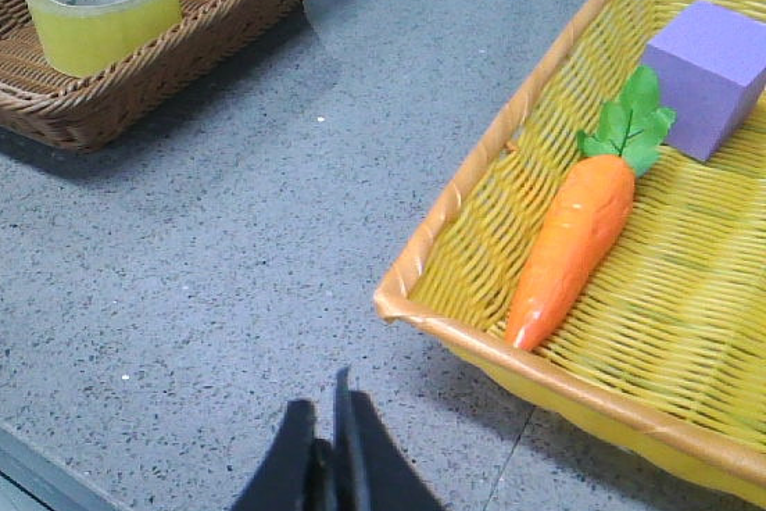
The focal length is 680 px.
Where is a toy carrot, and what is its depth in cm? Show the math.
Pixel: (591, 206)
Endpoints: (556, 194), (624, 227)
Apparent span = sqrt((624 - 556)^2 + (227 - 194)^2) = 76 px
Actual span ≈ 3.8 cm
Distance = focal length * actual span / apparent span = 680 * 3.8 / 76 = 34.0 cm
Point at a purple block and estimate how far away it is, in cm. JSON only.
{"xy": [705, 57], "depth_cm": 38.8}
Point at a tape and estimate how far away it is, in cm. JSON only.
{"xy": [97, 7], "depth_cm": 48.3}
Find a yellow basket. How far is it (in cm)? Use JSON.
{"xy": [652, 365], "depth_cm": 32.2}
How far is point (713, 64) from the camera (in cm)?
38.3
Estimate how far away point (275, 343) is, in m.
0.350
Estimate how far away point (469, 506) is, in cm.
28.6
